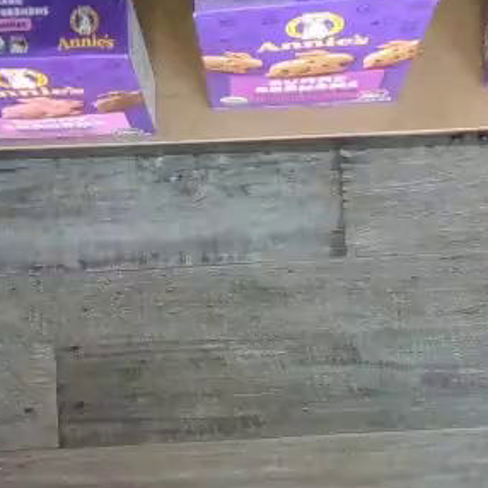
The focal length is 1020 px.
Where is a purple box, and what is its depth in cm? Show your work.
Position in the image: (311, 16)
Edge pixels: (197, 24), (434, 8)
Size in the image = sqrt((434 - 197)^2 + (24 - 8)^2) = 238 px
Actual size: about 13.7 cm
Distance from the camera = focal length * actual size / size in the image = 1020 * 13.7 / 238 = 58.7 cm
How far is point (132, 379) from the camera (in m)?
0.830
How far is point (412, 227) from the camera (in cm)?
83.3
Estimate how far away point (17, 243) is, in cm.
84.5
